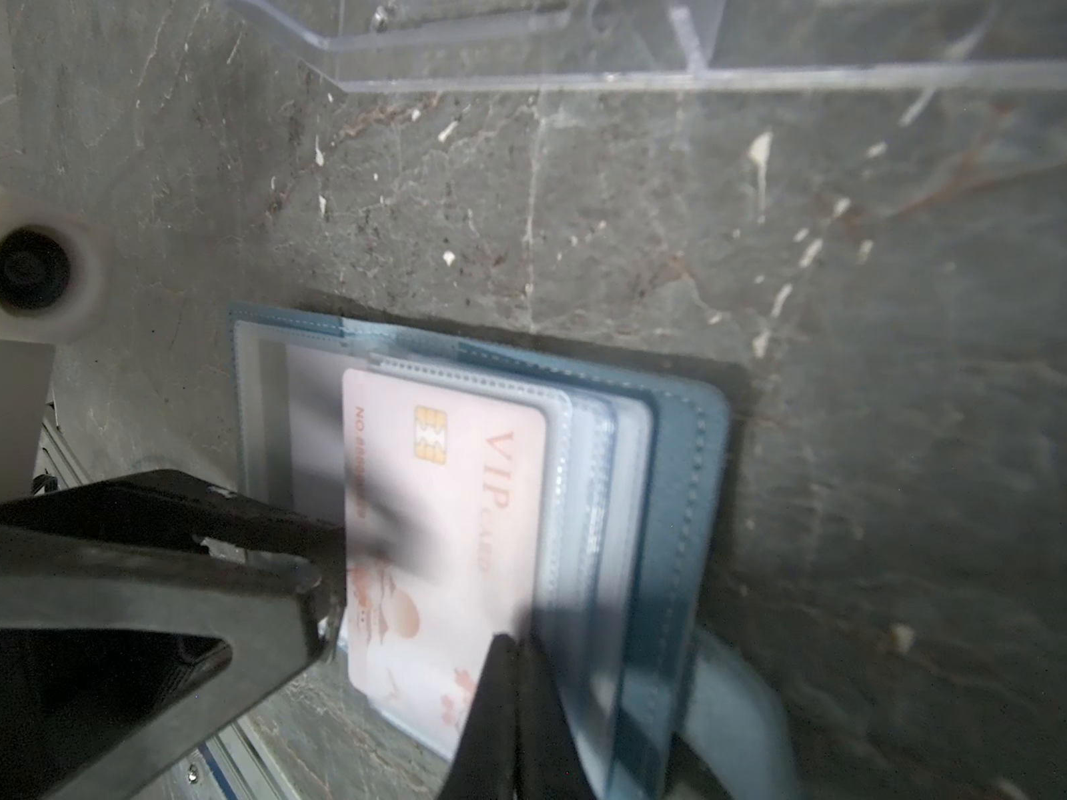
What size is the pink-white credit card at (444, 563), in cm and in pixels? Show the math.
Physical span ≈ 8.5 cm
Opposite edges: (444, 389), (444, 755)
Span in pixels = 755 − 389 = 366 px
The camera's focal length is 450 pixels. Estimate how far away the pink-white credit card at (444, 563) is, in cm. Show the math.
Distance from the camera = focal length × physical span / span in pixels = 450 × 8.5 / 366 = 10.5 cm
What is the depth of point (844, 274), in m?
0.06
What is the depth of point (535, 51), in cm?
8.7
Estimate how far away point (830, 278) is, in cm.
6.4
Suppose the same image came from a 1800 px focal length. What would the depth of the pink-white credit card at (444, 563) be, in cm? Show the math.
Distance from the camera = focal length × physical span / span in pixels = 1800 × 8.5 / 366 = 41.8 cm
